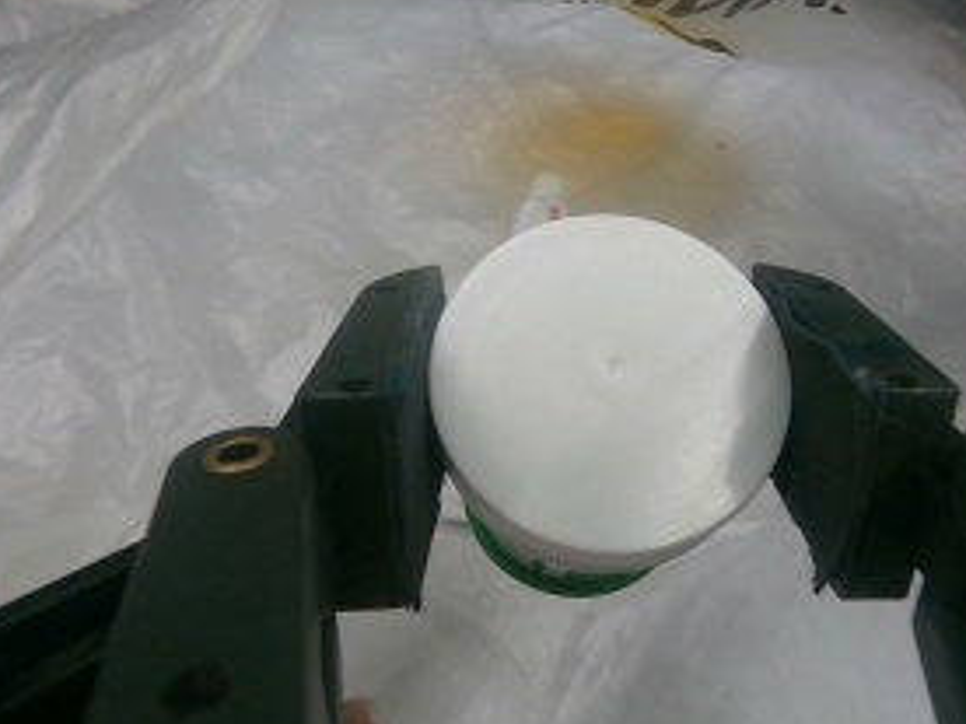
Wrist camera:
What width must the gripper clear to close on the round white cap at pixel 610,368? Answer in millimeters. About 45 millimetres
